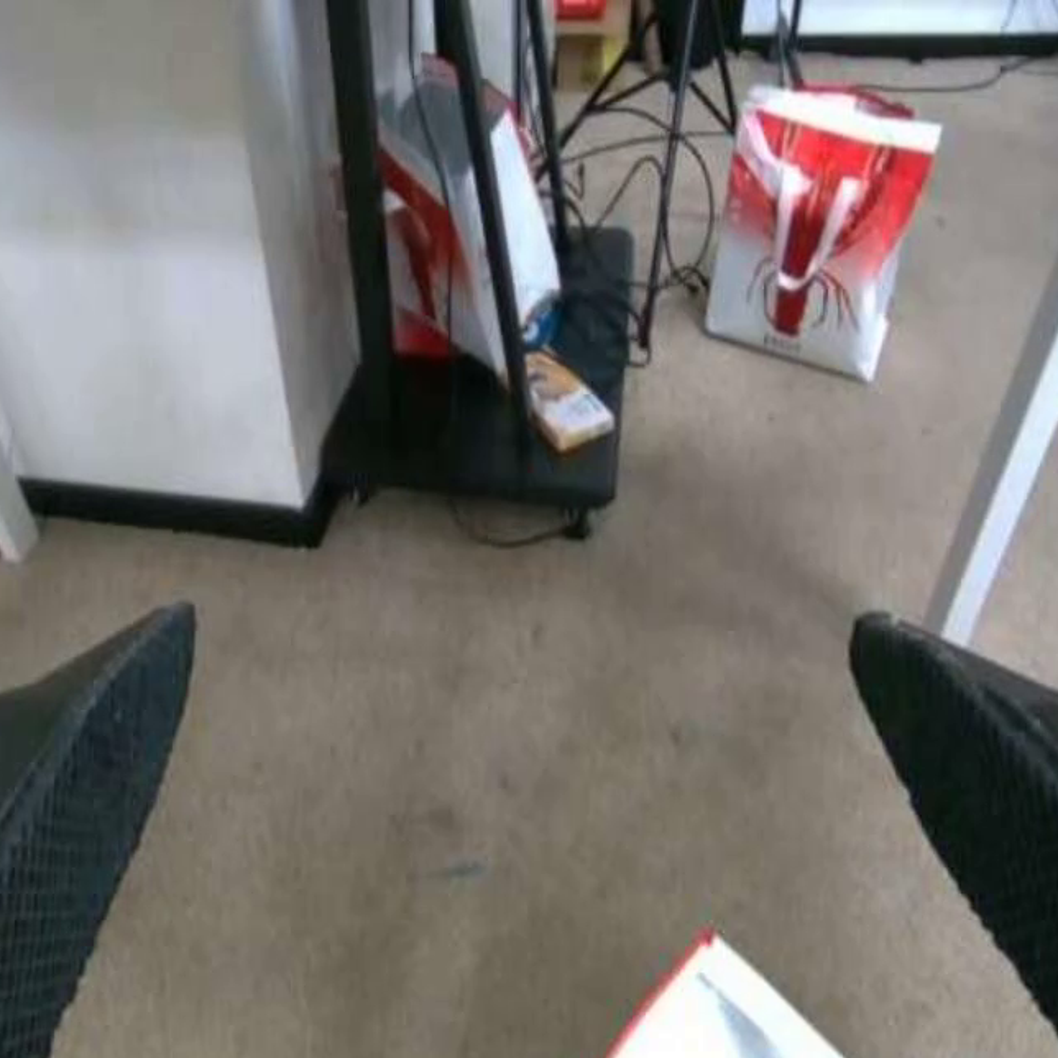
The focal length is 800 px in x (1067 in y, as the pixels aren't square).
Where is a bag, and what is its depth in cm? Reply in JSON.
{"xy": [828, 174], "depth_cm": 116.9}
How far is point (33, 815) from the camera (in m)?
0.075
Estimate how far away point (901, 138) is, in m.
1.123
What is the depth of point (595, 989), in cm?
70.4
